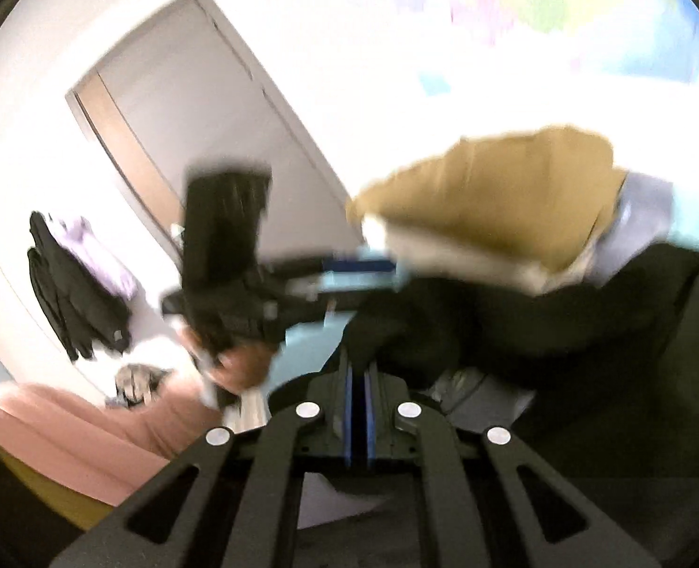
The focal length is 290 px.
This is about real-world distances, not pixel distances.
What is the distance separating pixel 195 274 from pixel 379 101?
0.64 meters

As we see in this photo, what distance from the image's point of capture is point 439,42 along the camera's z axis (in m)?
0.31

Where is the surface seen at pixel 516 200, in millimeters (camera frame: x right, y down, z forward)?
(142, -72, 212)

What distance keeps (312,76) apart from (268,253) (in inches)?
34.17

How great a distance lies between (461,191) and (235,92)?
4.304 feet

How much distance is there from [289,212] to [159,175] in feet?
2.30

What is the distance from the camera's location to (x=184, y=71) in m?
0.94

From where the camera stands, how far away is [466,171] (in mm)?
247

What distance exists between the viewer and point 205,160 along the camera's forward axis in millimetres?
1162

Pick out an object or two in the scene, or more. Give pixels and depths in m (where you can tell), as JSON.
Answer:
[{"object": "door", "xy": [202, 132], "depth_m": 1.101}, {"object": "black coat", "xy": [517, 325]}]

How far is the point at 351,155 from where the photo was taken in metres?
1.04

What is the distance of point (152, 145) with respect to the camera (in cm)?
104.9

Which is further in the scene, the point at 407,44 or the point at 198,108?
the point at 198,108

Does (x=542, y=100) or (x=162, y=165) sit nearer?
(x=542, y=100)

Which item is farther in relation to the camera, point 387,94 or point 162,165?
point 162,165

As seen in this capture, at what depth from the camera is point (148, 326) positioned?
4.419 feet

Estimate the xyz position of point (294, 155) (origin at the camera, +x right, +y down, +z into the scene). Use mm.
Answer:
(-254, -594, 1234)

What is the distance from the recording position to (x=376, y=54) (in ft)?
1.51
